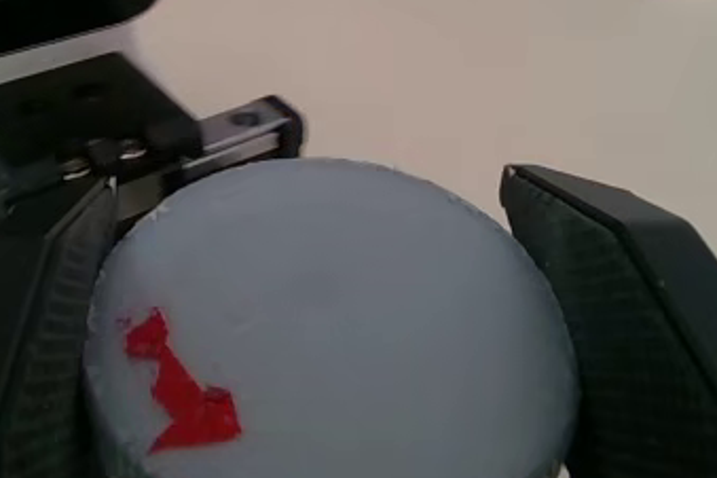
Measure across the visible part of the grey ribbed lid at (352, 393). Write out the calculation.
Real size ≈ 4.3 cm
Opposite edges: (95, 418), (573, 373)
Size in the image = √((573 - 95)² + (418 - 373)²) = 480 px
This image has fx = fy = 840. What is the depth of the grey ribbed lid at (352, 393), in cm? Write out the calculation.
Distance from the camera = focal length × real size / size in the image = 840 × 4.3 / 480 = 7.5 cm
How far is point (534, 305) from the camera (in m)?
0.080
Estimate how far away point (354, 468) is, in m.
0.070
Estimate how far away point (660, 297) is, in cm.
6.7
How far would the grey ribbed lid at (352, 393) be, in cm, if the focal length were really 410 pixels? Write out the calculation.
Distance from the camera = focal length × real size / size in the image = 410 × 4.3 / 480 = 3.7 cm
